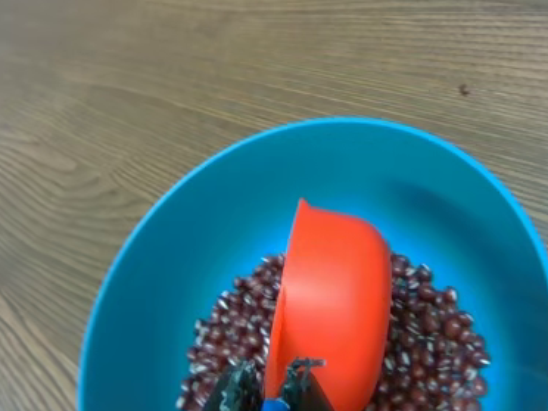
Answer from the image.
> Estimate depth: the spot at pixel (483,217). No need to be exact.
167 mm.
> What distance is the spot at pixel (346,93) from the camera at? No need to be exact.
355 mm.
> Could you check if the spot at pixel (420,376) is closer to the camera than 250 mm? (yes/no)
Yes.
> How much is the distance from the spot at pixel (458,36) to the spot at pixel (346,93)? No need to be exact.
89 mm.
> How far from the camera would you say the spot at pixel (62,315) is? No need to be exact.
343 mm.
> Answer this for the image: the spot at pixel (458,36) closer to the camera than the spot at pixel (96,39)? (yes/no)
Yes.
> distance camera the spot at pixel (435,21)
No need to be exact.
361 mm.
